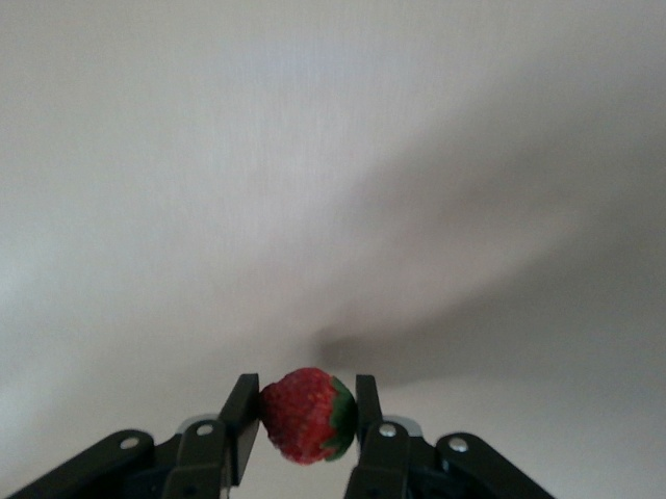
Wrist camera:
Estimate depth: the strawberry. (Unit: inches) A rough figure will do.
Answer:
Roughly 5 inches.
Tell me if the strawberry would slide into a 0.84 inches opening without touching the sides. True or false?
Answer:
False.
